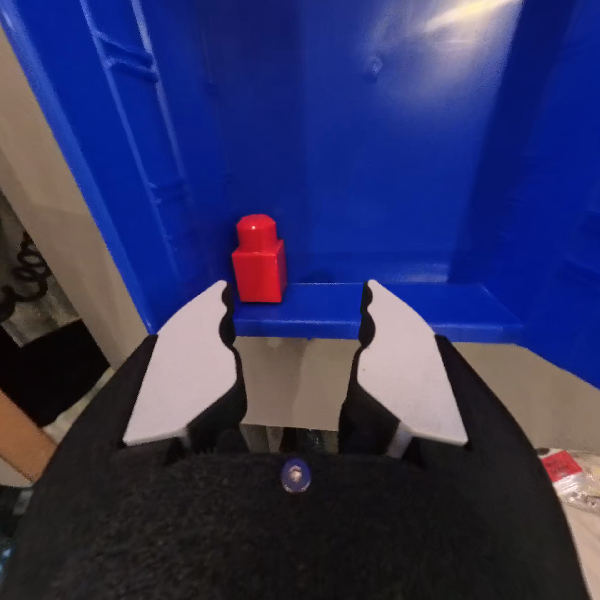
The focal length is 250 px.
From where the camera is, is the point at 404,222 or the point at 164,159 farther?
the point at 404,222

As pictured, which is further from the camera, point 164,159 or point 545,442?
point 545,442

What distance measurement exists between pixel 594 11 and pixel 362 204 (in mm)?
121

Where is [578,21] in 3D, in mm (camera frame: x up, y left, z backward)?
(126, -126, -114)

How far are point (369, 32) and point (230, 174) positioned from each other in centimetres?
10.7

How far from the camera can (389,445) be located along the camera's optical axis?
0.07 metres

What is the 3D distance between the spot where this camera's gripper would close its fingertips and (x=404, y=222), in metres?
0.09

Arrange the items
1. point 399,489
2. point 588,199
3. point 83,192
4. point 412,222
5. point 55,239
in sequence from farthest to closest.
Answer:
1. point 55,239
2. point 412,222
3. point 588,199
4. point 83,192
5. point 399,489

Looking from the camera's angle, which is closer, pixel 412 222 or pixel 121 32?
pixel 121 32

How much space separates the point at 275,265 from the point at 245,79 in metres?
0.11

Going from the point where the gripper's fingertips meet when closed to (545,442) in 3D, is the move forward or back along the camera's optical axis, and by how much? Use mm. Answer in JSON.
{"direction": "forward", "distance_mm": 138}

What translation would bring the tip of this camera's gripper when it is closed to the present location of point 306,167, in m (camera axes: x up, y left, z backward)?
(0.078, -0.005, -0.022)

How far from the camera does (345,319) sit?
17.2 cm

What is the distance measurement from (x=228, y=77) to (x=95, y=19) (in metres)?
0.08

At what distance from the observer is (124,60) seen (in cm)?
9.4

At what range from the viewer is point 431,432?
0.198ft

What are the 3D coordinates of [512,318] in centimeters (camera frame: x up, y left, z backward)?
(-1.2, -13.5, -15.9)

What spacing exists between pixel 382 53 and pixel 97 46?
13.0cm

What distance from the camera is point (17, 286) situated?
43.9 cm

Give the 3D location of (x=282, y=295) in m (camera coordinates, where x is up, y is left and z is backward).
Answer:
(0.004, 0.013, -0.189)

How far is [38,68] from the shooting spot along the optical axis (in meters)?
0.07

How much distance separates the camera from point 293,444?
20.13 inches

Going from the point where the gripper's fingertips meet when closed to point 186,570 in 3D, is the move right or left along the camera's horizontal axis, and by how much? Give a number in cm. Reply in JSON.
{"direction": "left", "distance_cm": 1.6}

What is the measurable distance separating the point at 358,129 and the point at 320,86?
31mm

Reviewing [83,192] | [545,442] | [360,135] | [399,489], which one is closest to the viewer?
[399,489]

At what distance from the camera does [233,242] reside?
7.39 inches

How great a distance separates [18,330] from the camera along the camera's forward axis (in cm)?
134.6
